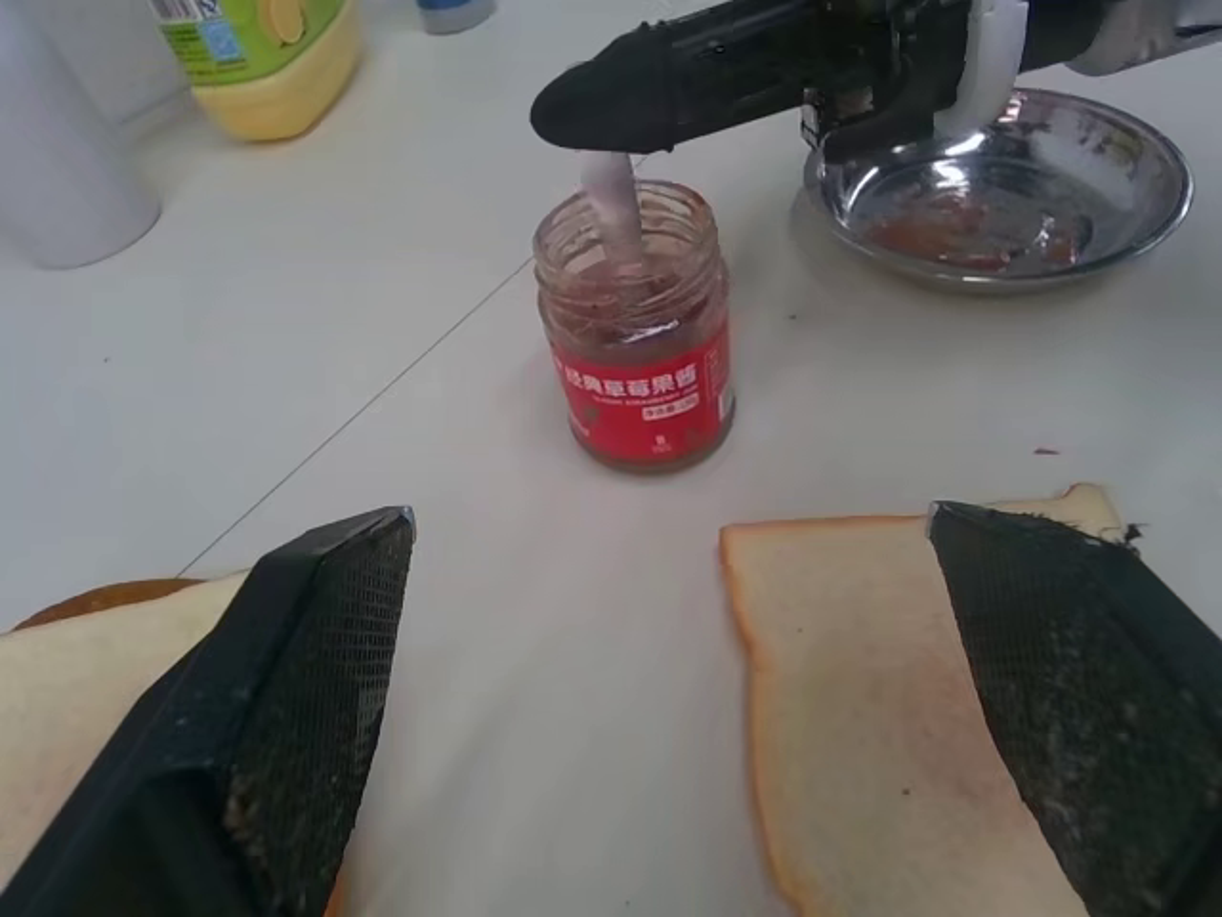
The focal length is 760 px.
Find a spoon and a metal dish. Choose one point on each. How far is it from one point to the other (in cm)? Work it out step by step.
Spoon: pixel (611, 201), depth ≈ 20.4 cm
Metal dish: pixel (993, 193), depth ≈ 31.3 cm
Gap in the image plane ≈ 16.5 cm
Depth gap = 31.3 − 20.4 = 10.9 cm
Distance = √(gap in the image plane² + depth gap²) = √(16.5² + 10.9²) = 19.8 cm
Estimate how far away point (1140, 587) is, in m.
0.07
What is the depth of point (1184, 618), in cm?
6.5
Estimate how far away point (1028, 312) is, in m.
0.27
